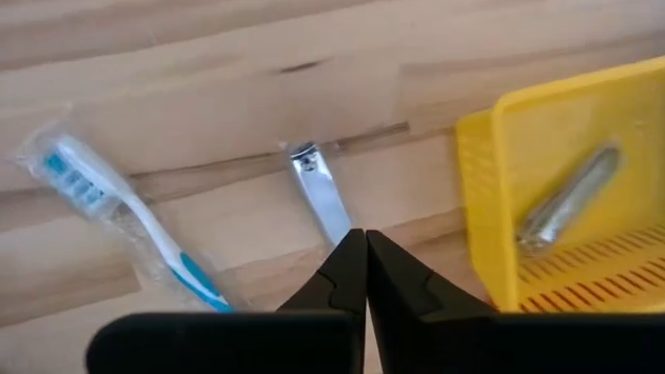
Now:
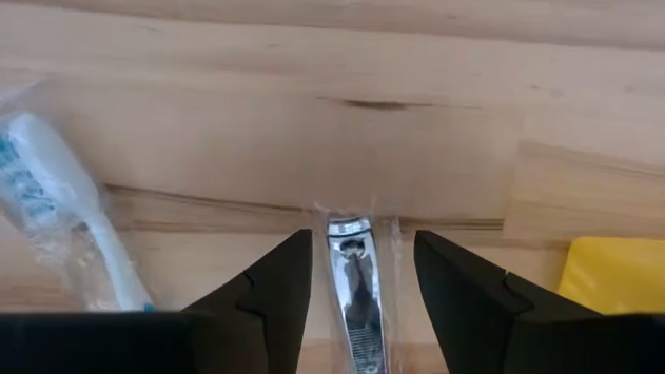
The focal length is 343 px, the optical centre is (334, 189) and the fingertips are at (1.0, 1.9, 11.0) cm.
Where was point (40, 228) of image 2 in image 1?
[95, 211]
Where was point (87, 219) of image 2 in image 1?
[126, 198]
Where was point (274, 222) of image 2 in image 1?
[253, 168]
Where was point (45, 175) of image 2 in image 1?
[91, 171]
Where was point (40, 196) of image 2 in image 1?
[91, 187]
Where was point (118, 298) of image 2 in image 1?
[161, 251]
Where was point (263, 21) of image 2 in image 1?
[208, 33]
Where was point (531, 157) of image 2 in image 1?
[411, 75]
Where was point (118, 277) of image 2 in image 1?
[157, 237]
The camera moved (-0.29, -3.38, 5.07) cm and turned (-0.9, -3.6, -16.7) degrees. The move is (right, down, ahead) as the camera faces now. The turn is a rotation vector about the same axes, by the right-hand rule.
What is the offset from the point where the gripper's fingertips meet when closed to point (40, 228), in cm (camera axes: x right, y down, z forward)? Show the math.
Same point in image 1: (95, 211)
Lens distortion: small
With the camera's turn undone = (95, 211) rotated by (0.9, 3.6, 16.7) degrees = (130, 141)
Parallax in x = 130 - 40 = 90 px
Pixels from centre = 130 - 334 = -204 px
Depth = (focal length · move right - pixels from centre · move ahead) / parallax = (343 · (-0.29) - (-204) · 5.07) / 90 = (-99.47 - (-1034.28)) / 90 = 934.81 / 90 = 10.4 cm
Right of the camera ≈ -9.1 cm
Down from the camera ≈ 1.2 cm
Offset = (right, down, depth) - fingertips = (-9.1, 1.2, 10.4) - (1.0, 1.9, 11.0) = (-10.1, -0.7, -0.6) cm
Is that point where the fingertips would close? no
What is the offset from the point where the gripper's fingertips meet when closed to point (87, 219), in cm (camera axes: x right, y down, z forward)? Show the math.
Same point in image 1: (126, 198)
Lens distortion: small
With the camera's turn undone = (126, 198) rotated by (0.9, 3.6, 16.7) degrees = (161, 137)
Parallax in y = 137 - 219 = -82 px
Pixels from centre = 137 - 189 = -52 px
Depth = (focal length · move down - pixels from centre · move ahead) / parallax = (343 · (-3.38) - (-52) · 5.07) / (-82) = (-1159.34 - (-263.64)) / (-82) = -895.7 / (-82) = 10.9 cm
Right of the camera ≈ -8.0 cm
Down from the camera ≈ 1.0 cm
Offset = (right, down, depth) - fingertips = (-8.0, 1.0, 10.9) - (1.0, 1.9, 11.0) = (-9.0, -0.9, -0.1) cm
Is that point where the fingertips would close? no
